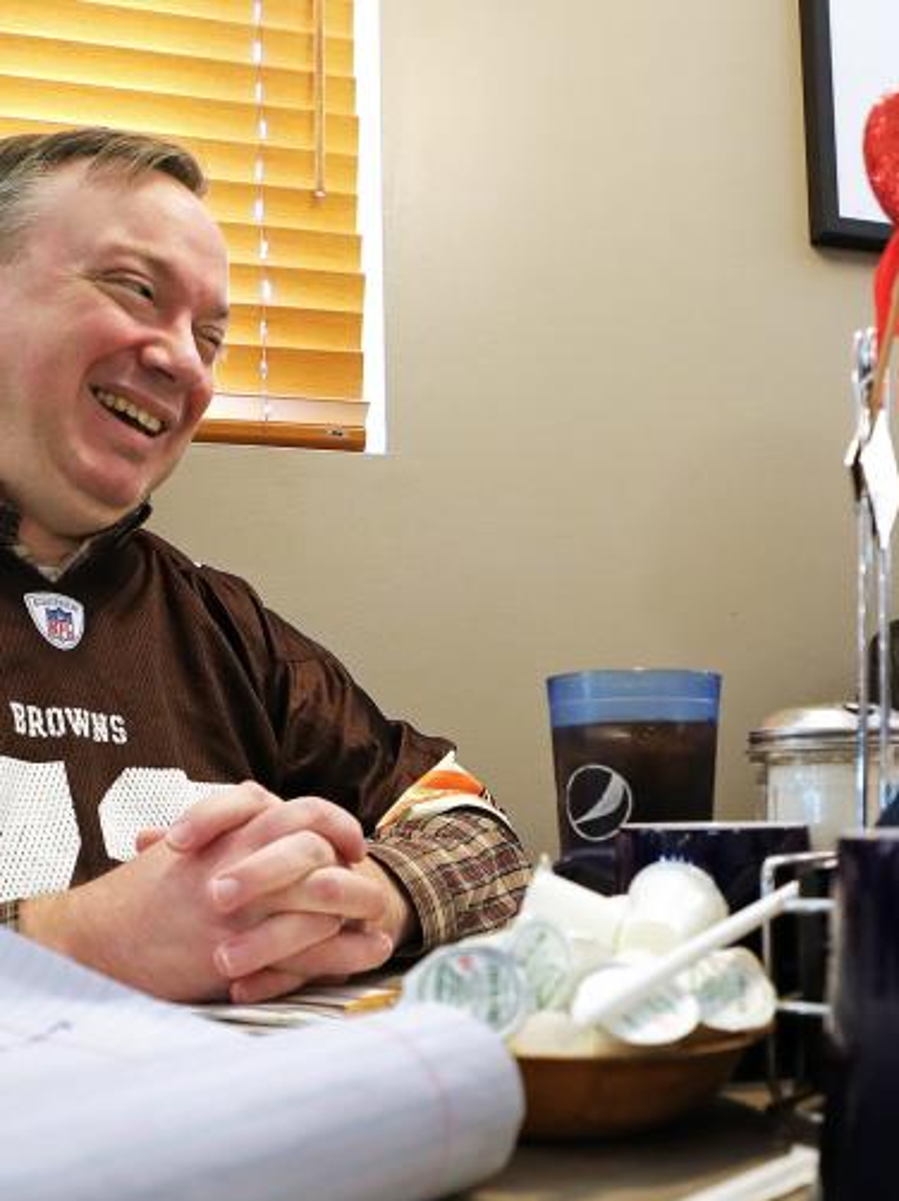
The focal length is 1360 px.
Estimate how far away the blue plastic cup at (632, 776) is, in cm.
83.9
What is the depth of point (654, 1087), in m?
0.507
